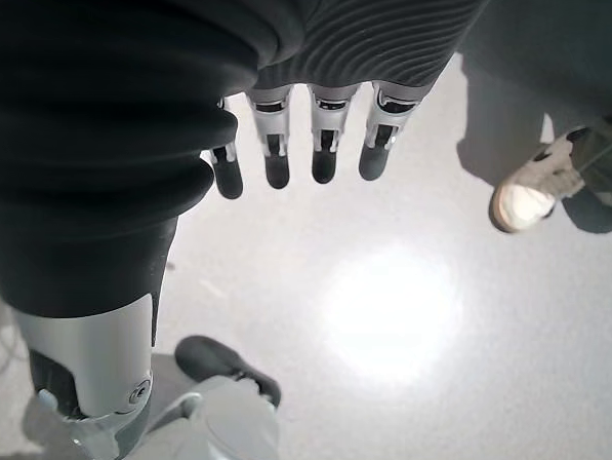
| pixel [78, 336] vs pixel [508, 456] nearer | pixel [78, 336] |
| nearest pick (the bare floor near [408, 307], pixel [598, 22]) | the bare floor near [408, 307] |
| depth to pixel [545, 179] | 585 millimeters |
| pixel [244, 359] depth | 545 millimeters |
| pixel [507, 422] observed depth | 559 millimeters |
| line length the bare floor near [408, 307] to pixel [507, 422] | 259 millimeters |
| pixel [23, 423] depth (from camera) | 518 millimeters |
